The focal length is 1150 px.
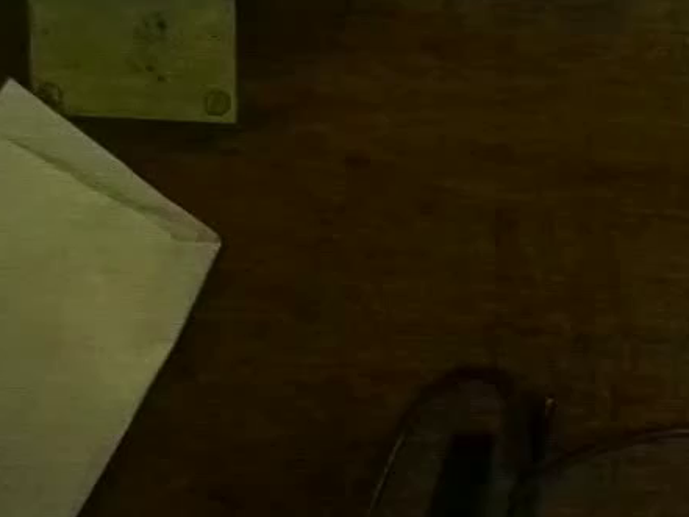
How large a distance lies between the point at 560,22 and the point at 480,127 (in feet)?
0.17

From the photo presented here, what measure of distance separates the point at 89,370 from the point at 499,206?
18.0 cm

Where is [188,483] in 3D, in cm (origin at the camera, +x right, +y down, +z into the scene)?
(-6.3, 9.4, 49.8)

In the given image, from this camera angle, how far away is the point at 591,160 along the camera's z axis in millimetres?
442

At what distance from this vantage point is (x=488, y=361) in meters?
0.46

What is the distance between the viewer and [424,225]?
46.0 centimetres

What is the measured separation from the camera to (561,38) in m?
0.44

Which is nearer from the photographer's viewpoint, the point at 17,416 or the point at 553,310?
the point at 553,310

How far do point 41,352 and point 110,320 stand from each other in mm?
32

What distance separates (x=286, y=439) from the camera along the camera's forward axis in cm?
48.6

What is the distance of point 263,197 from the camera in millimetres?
472

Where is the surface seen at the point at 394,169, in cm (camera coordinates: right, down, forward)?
(2.0, -3.5, 46.0)

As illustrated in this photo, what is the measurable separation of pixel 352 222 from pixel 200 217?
6.0cm

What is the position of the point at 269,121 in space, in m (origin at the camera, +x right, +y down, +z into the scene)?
(-0.027, -0.053, 0.467)

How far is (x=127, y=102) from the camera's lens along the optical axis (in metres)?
0.48

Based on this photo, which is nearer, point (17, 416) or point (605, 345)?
point (605, 345)

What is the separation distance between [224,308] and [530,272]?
0.12 meters

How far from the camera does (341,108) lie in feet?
1.51

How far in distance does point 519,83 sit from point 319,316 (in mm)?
123

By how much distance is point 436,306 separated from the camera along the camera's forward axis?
46.5 cm
